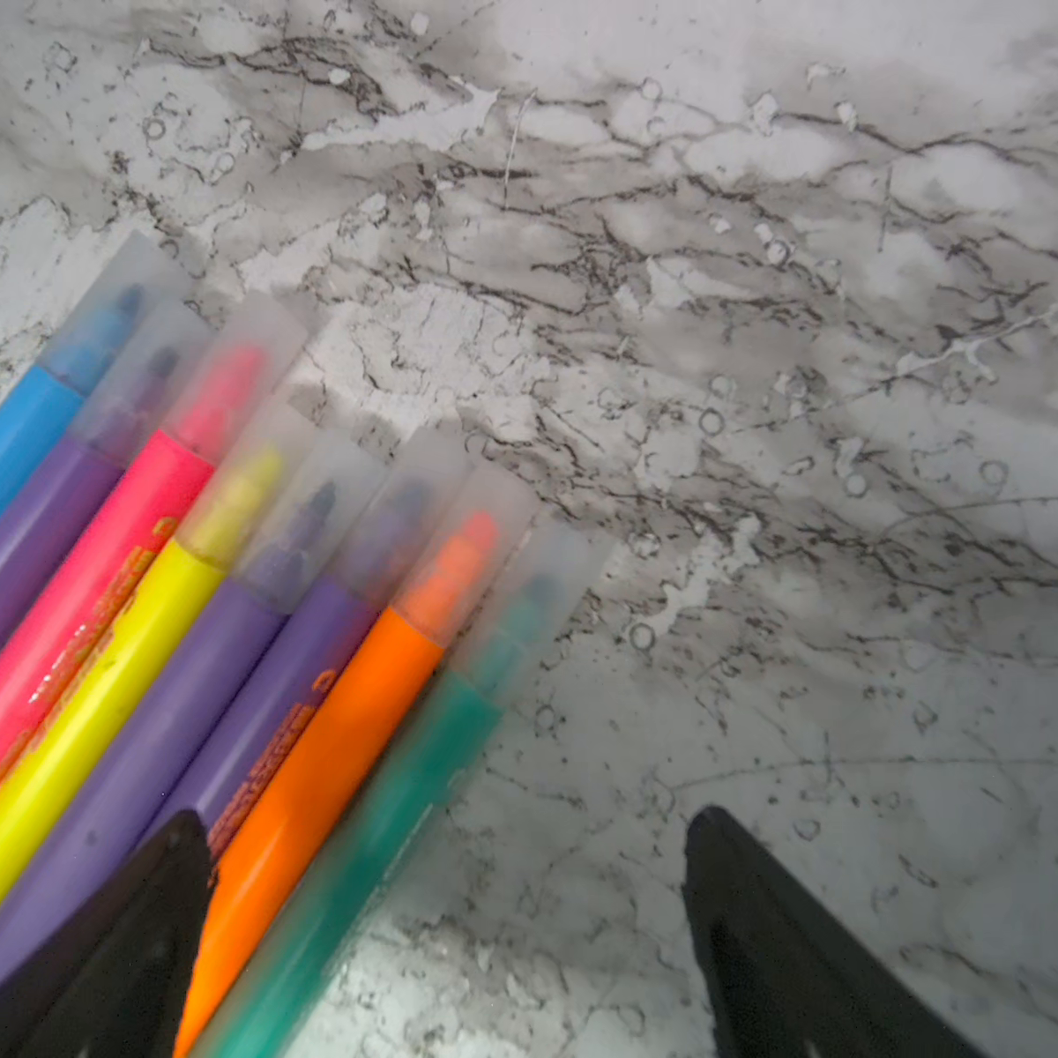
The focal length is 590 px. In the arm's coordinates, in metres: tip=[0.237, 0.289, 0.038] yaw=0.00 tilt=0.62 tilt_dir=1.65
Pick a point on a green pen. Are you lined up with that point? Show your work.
Green pen: at (362, 870)
Spot straight below the gripper: (464, 792)
Error right in the image ≈ -0.020 m
Error up in the image ≈ -0.013 m
Image right, in the arm's axes = (cos(yaw), sin(yaw)) = (cos(0.00), sin(0.00)) = (1.000, 0.000)
Image up, in the arm's axes = (-sin(yaw), cos(yaw)) = (0.000, 1.000)
Move = error right * image right + error up * image up = -0.020 * (1.000, 0.000) + (-0.013) * (0.000, 1.000) = (-0.020, -0.013) m
Target = tip + move = (0.237, 0.289) + (-0.020, -0.013) = (0.217, 0.276) m
Distance to move = sqrt((-0.020)^2 + (-0.013)^2) = 0.024 m
Lined up (within 0.02 m)? 0.024 >= 0.02, so no
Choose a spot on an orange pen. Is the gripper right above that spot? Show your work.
Orange pen: at (305, 778)
Spot straight below the gripper: (464, 792)
Error right in the image ≈ -0.032 m
Error up in the image ≈ 0.004 m
Image right, in the arm's axes = (cos(yaw), sin(yaw)) = (cos(0.00), sin(0.00)) = (1.000, 0.000)
Image up, in the arm's axes = (-sin(yaw), cos(yaw)) = (0.000, 1.000)
Move = error right * image right + error up * image up = -0.032 * (1.000, 0.000) + 0.004 * (0.000, 1.000) = (-0.032, 0.004) m
Target = tip + move = (0.237, 0.289) + (-0.032, 0.004) = (0.205, 0.293) m
Distance to move = sqrt((-0.032)^2 + 0.004^2) = 0.032 m
Lined up (within 0.02 m)? 0.032 >= 0.02, so no
